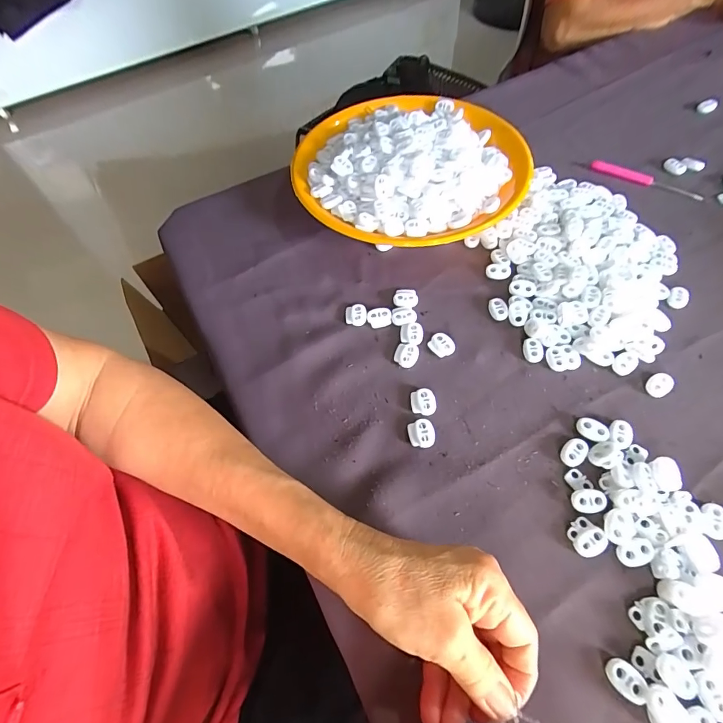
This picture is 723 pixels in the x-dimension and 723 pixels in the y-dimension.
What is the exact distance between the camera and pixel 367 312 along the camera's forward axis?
36.6cm

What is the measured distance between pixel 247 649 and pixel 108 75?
2.237m

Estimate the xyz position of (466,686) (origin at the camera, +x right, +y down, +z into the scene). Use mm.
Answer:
(51, 158, 197)

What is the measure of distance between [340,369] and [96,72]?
88.41 inches

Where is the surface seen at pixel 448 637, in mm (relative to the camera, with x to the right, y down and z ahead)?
(41, 130, 191)

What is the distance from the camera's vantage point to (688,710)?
21.9cm

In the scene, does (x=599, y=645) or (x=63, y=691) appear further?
(x=599, y=645)

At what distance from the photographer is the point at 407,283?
0.387 meters

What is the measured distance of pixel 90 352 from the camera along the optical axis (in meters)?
0.261

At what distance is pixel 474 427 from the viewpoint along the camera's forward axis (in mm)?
312

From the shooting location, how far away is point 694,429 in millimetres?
301

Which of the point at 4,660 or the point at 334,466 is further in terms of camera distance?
the point at 334,466

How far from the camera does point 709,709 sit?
220 millimetres

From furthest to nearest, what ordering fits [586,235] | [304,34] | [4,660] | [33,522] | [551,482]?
[304,34], [586,235], [551,482], [33,522], [4,660]

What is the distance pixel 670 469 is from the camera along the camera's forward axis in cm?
28.0

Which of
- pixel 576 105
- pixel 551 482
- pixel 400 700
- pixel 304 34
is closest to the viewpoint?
pixel 400 700

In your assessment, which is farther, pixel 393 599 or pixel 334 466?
pixel 334 466

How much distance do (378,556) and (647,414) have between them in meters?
0.238

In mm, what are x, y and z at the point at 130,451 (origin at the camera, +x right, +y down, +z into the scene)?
(-141, 55, 248)

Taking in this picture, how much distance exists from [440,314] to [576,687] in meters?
0.270

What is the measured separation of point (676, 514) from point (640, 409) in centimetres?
7.8

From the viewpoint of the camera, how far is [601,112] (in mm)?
533

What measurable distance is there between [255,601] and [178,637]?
70mm
